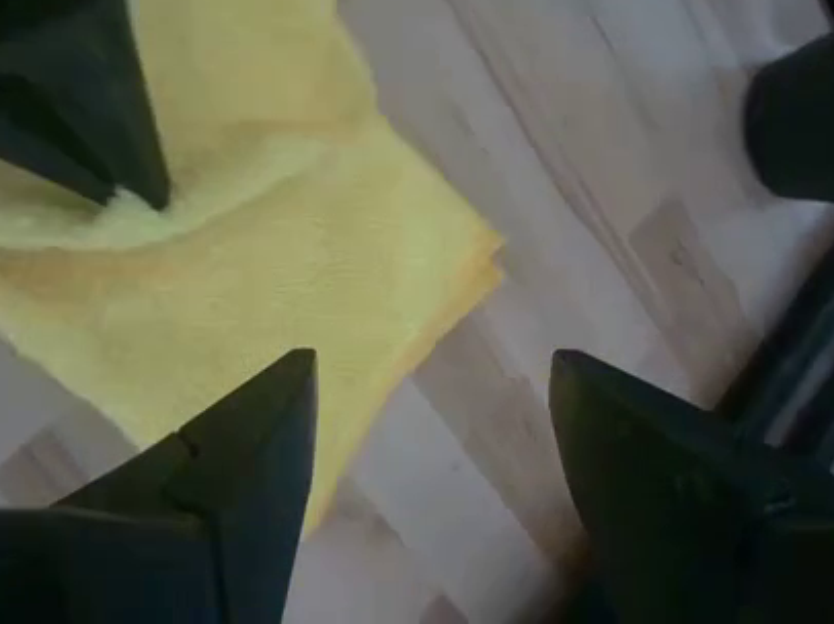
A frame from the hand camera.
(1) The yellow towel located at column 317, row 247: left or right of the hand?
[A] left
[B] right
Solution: A
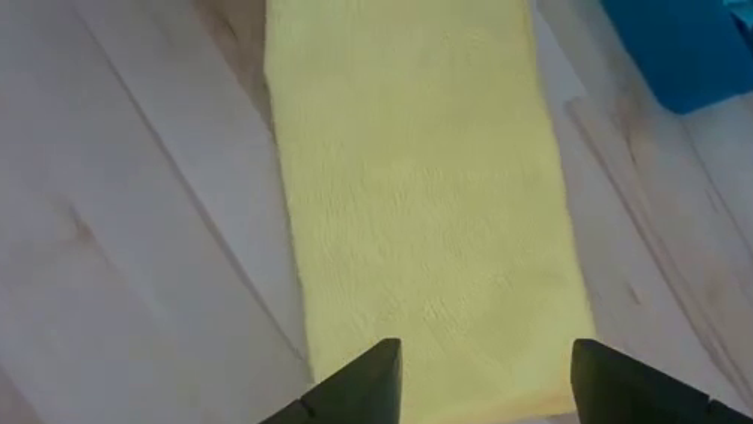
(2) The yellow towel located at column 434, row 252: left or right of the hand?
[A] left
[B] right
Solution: A
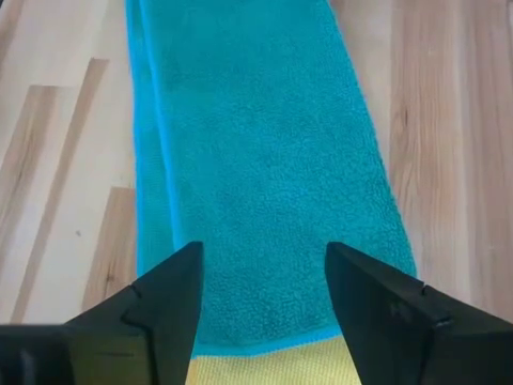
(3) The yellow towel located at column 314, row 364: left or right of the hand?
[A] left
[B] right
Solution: B
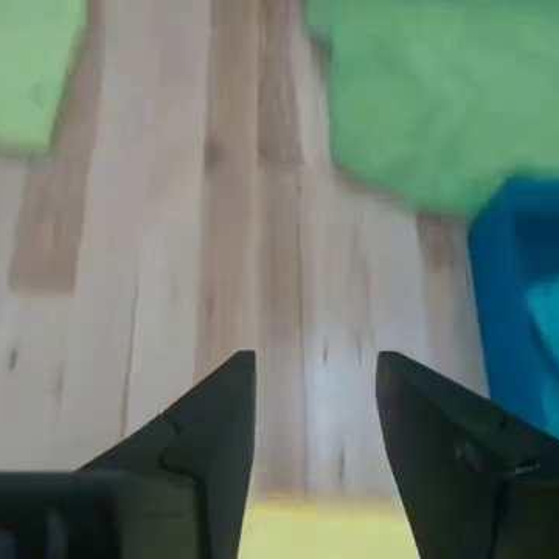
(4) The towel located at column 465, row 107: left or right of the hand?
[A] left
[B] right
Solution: B
